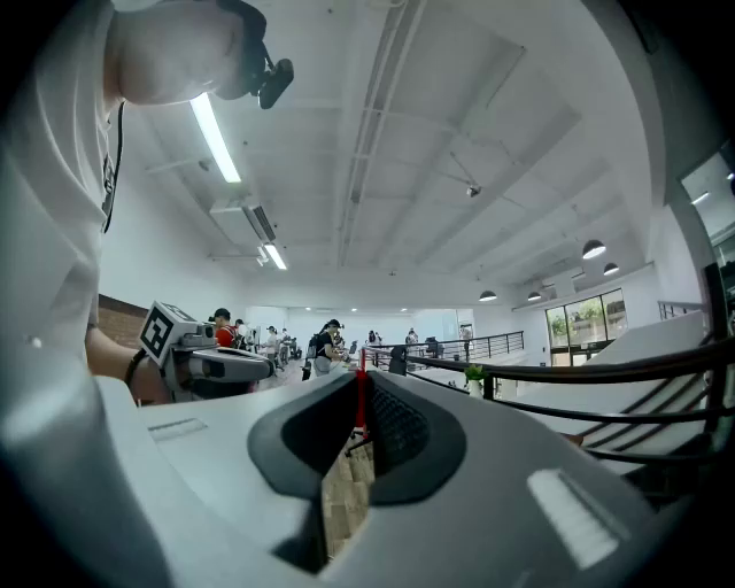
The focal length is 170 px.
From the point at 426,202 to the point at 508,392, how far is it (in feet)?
31.23

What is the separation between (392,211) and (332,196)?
1.35m

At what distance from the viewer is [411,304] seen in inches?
244.95

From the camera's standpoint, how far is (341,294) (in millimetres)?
6002

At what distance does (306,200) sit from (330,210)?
0.54 metres

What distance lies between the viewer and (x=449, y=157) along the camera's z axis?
2.22 m

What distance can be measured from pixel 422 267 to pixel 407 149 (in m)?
4.62

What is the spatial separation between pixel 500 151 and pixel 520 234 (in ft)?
10.14

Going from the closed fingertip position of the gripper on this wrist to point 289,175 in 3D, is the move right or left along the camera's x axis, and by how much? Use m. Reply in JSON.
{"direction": "left", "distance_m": 1.186}

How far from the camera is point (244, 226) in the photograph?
2482 millimetres

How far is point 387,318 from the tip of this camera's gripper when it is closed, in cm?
708.9

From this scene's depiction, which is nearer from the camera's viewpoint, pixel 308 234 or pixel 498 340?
pixel 308 234

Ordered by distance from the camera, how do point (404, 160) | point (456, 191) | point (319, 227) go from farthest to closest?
point (319, 227) → point (456, 191) → point (404, 160)

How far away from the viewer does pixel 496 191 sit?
2.78 metres

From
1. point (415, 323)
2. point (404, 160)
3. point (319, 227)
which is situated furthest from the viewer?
point (415, 323)

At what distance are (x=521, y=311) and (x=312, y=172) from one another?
992.8 centimetres

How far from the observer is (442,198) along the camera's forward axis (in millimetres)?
3187

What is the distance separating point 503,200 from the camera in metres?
2.98

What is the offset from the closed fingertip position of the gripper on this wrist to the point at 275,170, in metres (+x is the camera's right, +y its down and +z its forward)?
(-1.397, -1.955, 2.171)

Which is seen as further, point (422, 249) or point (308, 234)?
point (422, 249)

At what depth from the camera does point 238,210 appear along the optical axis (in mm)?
2104

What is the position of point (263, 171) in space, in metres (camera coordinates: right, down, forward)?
(-1.601, -1.901, 2.253)

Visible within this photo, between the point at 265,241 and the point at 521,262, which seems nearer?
the point at 265,241

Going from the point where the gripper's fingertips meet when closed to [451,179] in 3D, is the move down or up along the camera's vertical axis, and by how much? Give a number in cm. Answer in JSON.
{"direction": "up", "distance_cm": 209.9}

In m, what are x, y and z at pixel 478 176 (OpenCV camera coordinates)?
(2.136, -2.108, 2.539)

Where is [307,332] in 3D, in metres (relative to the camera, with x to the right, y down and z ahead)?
(-2.270, 1.734, 6.756)

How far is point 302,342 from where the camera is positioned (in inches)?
262.74
